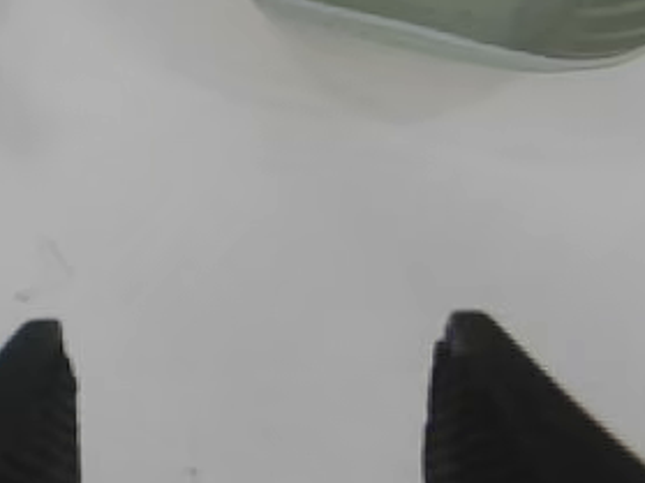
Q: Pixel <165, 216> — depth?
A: 391 mm
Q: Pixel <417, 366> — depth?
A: 395 mm
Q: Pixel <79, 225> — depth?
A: 389 mm
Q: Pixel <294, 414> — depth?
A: 394 mm
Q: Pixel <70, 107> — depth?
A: 388 mm
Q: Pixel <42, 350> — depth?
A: 110 mm
